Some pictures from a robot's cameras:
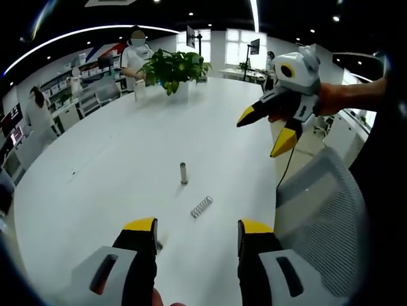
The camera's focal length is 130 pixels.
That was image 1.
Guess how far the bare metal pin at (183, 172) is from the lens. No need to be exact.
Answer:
280 mm
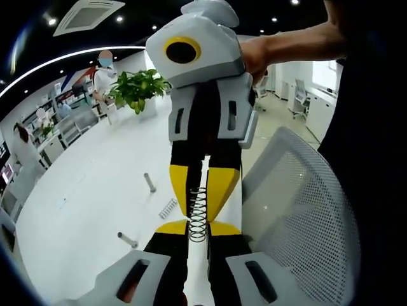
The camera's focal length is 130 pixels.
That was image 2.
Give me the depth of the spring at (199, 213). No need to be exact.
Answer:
116 mm
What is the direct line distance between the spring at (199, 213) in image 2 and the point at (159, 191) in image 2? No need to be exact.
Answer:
235 mm
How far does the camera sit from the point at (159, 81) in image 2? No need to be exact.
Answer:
641 mm
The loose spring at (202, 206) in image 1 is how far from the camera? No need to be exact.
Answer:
258 mm
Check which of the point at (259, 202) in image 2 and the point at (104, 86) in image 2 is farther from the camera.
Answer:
the point at (104, 86) in image 2
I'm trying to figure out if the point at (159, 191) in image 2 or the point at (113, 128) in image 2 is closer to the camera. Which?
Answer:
the point at (159, 191) in image 2
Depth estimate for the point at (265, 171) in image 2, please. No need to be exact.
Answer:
269 mm
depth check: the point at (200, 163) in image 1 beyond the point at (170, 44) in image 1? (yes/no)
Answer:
no
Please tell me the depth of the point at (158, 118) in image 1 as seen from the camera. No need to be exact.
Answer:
567 mm
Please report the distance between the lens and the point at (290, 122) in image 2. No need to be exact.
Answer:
2365 mm
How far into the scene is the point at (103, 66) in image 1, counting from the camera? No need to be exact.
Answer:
2357 mm
